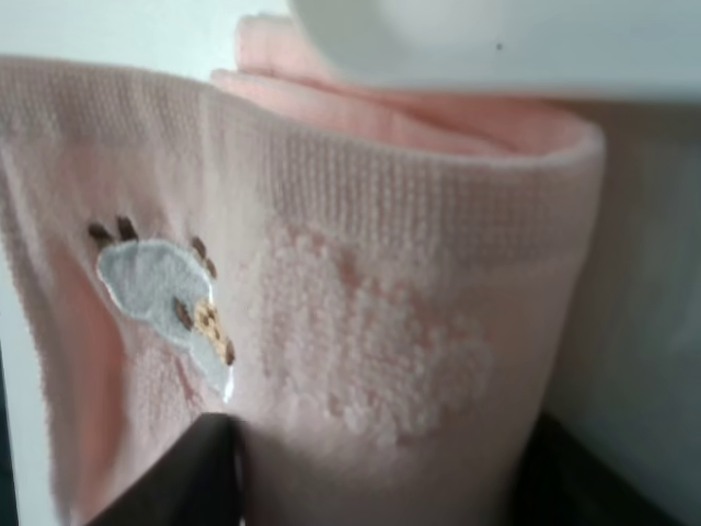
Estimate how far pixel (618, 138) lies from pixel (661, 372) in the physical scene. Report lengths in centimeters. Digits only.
3.6

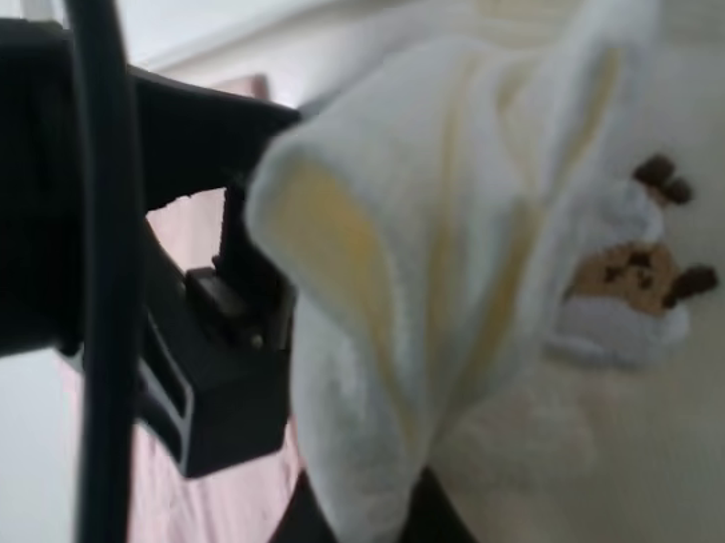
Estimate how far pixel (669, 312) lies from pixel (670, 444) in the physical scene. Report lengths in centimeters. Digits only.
2.7

